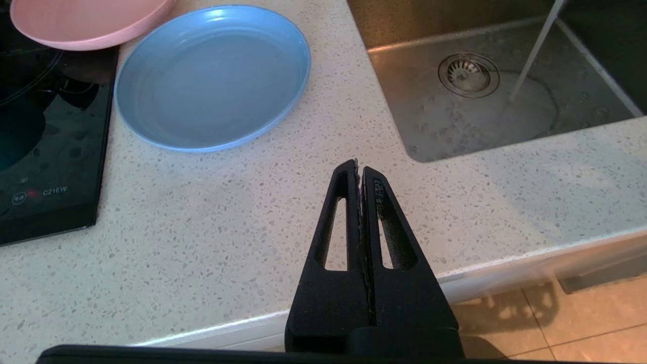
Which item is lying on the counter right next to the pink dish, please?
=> A blue plate is lying on the counter next to the pink dish.
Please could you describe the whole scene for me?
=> This is a kitchen counter with a speckled, light-coloured top, seen from above with a black gripper in the foreground. A blue plate and a pink dish are near a black cooktop on the left. On the right, water is running into a metal sink.
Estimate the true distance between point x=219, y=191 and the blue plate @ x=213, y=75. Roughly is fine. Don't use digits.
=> Six inches.
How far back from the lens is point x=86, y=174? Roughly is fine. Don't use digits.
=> Twelve inches.
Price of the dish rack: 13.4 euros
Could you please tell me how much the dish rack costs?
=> 13.4 euros
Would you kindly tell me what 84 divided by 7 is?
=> 84 divided by 7 is 12.
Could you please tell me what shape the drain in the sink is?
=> The drain in the sink is round.
